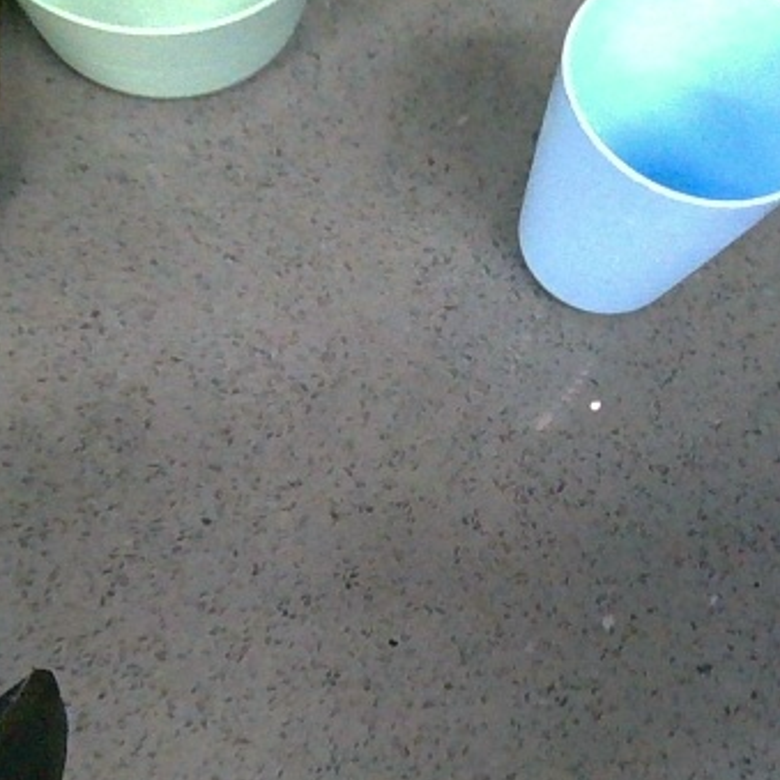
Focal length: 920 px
For a straight-on approach to the cup at (x=696, y=111), what lateral and vertical repositioning does the gripper need first? Tell me briefly.
Answer: Just 0.104 metres right and 0.036 metres up.
Question for the scene: gripper goes 0.2 metres ahead in its facing direction — is the cup at (x=696, y=111) still beyond it?
Answer: Yes
